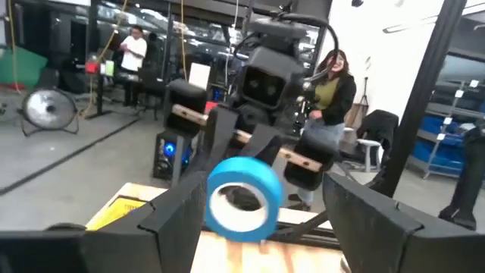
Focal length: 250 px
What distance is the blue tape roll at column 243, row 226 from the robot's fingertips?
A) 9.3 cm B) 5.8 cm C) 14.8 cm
A)
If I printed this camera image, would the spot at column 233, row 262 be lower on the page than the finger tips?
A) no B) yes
B)
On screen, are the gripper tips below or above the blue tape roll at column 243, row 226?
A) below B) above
B)
